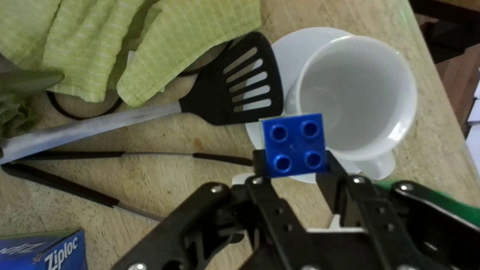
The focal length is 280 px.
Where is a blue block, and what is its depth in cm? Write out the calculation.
Location: (294, 146)
Edge pixels: (264, 149), (325, 142)
Apparent size = √((325 − 264)² + (149 − 142)²) = 61 px
Physical size ≈ 3.3 cm
Distance from the camera = focal length × physical size / apparent size = 280 × 3.3 / 61 = 15.1 cm
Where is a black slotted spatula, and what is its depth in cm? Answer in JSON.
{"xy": [213, 94], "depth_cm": 30.5}
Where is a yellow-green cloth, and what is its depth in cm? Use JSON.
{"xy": [195, 33], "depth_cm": 28.9}
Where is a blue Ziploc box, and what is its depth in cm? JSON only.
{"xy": [56, 251], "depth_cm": 26.5}
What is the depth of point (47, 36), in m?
0.280
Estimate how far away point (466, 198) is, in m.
0.323
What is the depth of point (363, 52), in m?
0.220
